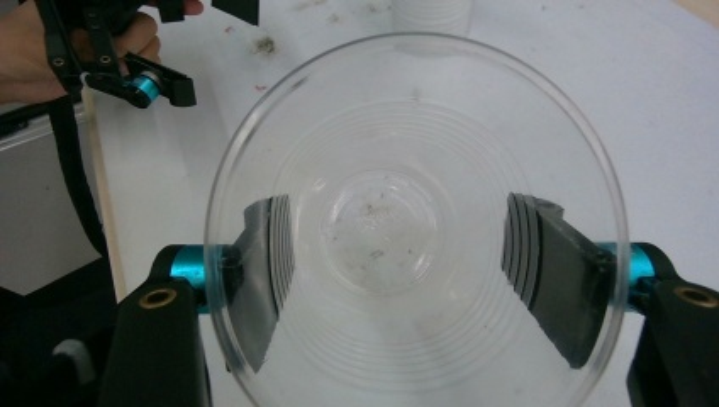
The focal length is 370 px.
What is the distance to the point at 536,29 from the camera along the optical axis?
0.325 m

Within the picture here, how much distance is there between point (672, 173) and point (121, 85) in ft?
1.177

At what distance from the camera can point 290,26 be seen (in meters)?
0.365

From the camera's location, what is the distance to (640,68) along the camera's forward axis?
0.963 ft

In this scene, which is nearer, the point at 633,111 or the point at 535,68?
the point at 633,111

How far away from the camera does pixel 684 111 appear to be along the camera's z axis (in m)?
0.270

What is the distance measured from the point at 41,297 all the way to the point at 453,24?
58.9cm

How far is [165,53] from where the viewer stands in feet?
1.204

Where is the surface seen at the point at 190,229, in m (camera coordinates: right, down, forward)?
(-0.123, 0.020, 0.269)

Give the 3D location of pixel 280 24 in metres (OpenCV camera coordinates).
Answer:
(-0.078, -0.179, 0.368)

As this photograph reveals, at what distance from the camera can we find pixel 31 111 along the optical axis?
127.0 centimetres

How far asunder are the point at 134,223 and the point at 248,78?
0.157 metres

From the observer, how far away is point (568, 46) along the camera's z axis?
31.2cm

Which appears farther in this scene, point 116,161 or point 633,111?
point 116,161

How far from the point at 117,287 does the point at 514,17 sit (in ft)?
1.289

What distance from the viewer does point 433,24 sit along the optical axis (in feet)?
0.976

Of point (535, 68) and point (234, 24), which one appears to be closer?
point (535, 68)

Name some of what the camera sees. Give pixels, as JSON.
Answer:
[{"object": "single cup", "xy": [416, 229]}]
